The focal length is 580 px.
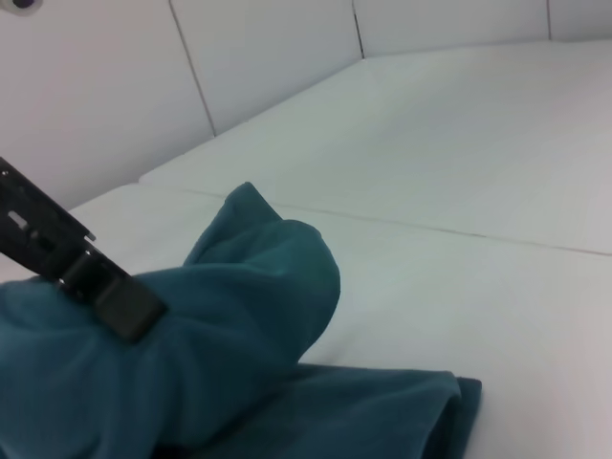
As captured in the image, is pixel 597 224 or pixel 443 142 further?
pixel 443 142

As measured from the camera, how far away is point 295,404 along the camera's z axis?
342 millimetres

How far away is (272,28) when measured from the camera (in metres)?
1.09

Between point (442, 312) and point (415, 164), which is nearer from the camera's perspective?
point (442, 312)

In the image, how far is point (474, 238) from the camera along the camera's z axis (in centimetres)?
47.7

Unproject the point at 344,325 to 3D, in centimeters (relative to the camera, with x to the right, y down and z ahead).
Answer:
(2.4, 6.7, 41.6)

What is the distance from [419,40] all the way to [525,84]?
381mm

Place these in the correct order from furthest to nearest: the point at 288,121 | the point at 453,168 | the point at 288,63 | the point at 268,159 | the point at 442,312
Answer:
the point at 288,63, the point at 288,121, the point at 268,159, the point at 453,168, the point at 442,312

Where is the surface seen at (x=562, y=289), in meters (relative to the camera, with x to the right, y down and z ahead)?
(0.167, 0.038, 0.389)

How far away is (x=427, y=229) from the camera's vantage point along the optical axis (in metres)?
0.51

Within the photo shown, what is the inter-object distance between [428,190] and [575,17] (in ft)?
1.77

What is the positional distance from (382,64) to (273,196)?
23.42 inches

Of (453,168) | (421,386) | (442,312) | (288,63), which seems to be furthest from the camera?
(288,63)

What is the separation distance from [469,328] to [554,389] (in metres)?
0.07

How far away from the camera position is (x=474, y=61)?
99.0 centimetres

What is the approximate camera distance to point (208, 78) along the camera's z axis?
3.344 feet

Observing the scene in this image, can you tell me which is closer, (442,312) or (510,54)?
(442,312)

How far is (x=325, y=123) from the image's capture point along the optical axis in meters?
0.90

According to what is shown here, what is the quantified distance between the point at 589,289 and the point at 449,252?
0.369 feet

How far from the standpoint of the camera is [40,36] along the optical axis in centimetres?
83.9

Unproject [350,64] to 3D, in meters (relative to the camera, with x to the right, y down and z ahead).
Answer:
(0.081, -0.354, 1.227)

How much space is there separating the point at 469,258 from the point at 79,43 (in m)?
0.70

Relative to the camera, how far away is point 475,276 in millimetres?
428
